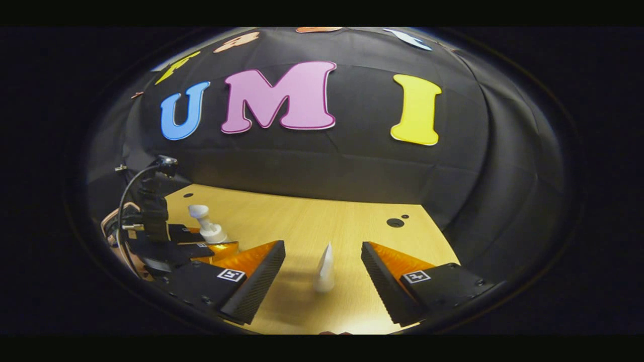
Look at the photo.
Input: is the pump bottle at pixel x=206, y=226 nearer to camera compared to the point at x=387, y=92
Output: Yes.
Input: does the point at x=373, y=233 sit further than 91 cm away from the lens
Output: No.
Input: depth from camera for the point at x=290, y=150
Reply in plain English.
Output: In this image, the depth of the point at x=290, y=150 is roughly 44.6 cm.
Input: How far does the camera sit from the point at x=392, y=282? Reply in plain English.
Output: Along the camera's viewing axis, the point at x=392, y=282 is 7.0 cm out.
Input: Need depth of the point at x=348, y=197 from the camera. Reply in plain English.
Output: Seen from the camera, the point at x=348, y=197 lies at a depth of 53.7 cm.
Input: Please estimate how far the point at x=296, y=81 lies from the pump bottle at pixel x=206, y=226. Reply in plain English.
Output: Measured point to point, the point at x=296, y=81 and the pump bottle at pixel x=206, y=226 are 46.1 cm apart.
